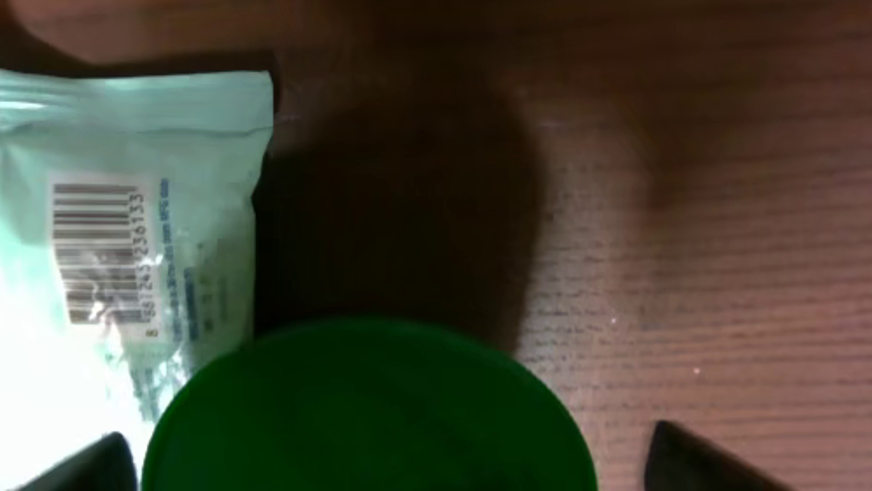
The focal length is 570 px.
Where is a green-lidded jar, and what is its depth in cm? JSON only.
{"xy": [368, 463], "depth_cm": 7.6}
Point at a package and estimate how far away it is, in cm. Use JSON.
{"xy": [41, 211], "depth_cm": 8.6}
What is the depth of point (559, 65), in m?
0.091
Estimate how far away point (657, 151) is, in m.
0.097
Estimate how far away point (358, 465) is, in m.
0.076
